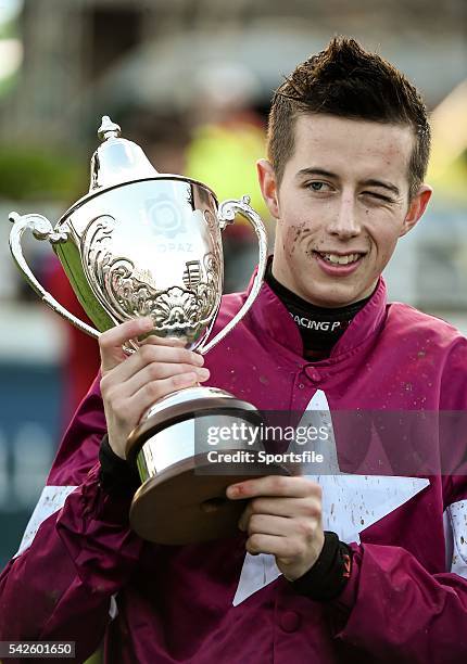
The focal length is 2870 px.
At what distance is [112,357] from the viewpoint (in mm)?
4445

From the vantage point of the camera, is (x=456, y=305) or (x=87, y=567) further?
(x=456, y=305)

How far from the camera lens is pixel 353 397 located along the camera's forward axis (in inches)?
187

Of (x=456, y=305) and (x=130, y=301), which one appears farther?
(x=456, y=305)

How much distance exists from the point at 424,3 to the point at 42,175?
12841 millimetres

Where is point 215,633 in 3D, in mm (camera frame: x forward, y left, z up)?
(4539, 28, -477)

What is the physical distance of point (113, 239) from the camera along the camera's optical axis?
4645 mm

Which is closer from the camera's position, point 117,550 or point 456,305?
point 117,550

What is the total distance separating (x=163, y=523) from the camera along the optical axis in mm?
4238

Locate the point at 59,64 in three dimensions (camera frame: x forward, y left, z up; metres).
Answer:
(37.62, 2.29, 3.51)

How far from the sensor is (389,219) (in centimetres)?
473

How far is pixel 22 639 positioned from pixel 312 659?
0.51 metres

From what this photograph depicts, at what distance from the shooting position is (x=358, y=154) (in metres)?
4.64

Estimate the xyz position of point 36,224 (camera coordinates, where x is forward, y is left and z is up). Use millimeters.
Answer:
(4652, 320, 175)

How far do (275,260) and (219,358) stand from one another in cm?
28

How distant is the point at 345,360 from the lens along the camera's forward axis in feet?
15.9

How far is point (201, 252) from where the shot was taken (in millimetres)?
4723

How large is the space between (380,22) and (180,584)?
33.0m

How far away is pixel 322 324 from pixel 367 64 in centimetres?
45

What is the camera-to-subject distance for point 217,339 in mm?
4719

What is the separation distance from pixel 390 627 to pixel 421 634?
0.20 feet
